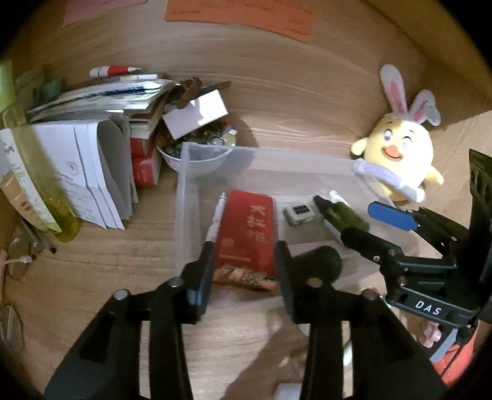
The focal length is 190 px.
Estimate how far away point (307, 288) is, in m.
0.075
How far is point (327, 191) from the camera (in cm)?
28.3
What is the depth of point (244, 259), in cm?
15.4
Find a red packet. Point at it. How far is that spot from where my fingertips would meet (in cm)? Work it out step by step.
Where the fingertips would meet: at (245, 247), depth ≈ 13.1 cm
Red packet: at (245, 241), depth ≈ 17.6 cm
Ahead = object depth − fingertip depth = 17.6 − 13.1 = 4.5 cm
Right of the fingertips ≈ 0.0 cm
Down from the fingertips ≈ 0.6 cm
Straight-line distance = √(ahead² + right² + down²) = √(4.5² + 0.0² + 0.6²) = 4.5 cm
